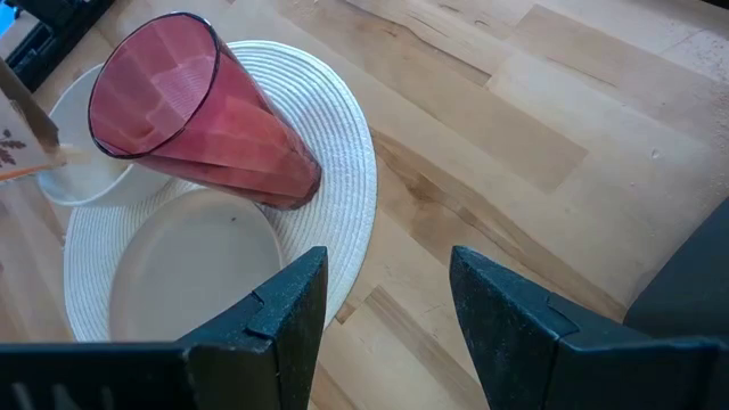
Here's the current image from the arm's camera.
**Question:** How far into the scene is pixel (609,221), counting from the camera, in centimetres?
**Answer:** 25.2 cm

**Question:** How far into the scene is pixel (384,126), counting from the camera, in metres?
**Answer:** 0.330 m

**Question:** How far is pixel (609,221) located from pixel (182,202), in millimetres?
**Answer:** 369 mm

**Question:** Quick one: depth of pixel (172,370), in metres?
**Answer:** 0.035 m

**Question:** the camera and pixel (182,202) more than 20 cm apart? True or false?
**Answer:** true

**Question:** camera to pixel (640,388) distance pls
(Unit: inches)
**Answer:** 1.8 in

